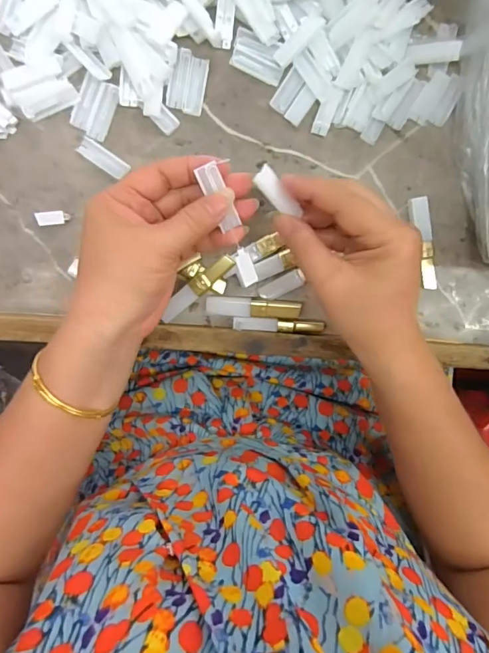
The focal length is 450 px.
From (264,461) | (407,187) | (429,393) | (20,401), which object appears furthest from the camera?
(407,187)

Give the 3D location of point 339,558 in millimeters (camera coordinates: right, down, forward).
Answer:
(49, 118, 227)

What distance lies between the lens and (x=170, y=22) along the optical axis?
0.322 meters

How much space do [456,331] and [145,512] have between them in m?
0.292

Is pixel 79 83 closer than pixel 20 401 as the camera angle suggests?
No

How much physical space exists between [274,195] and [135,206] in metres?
0.084

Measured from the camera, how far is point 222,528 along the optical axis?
0.251 m

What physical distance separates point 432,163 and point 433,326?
13.6cm

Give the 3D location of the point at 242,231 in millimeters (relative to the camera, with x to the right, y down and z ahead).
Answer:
(-1, -61, 286)

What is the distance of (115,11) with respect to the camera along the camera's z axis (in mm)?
318

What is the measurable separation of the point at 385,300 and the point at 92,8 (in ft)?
0.961

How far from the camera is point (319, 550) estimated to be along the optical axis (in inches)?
9.22

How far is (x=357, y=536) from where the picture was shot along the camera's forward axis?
240mm

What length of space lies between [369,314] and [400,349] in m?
0.035

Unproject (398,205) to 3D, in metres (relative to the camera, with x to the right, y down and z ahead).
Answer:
(0.129, -0.101, 0.372)

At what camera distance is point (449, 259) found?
0.379 meters

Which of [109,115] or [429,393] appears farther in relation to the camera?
[109,115]

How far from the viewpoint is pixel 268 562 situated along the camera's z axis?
22.0 centimetres

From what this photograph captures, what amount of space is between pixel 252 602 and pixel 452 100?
1.247ft

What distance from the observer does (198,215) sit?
0.852ft

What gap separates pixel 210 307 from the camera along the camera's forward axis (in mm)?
363

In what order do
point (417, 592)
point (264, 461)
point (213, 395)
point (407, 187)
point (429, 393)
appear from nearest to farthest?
point (417, 592) < point (429, 393) < point (264, 461) < point (407, 187) < point (213, 395)

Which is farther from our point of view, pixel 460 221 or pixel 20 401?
pixel 460 221
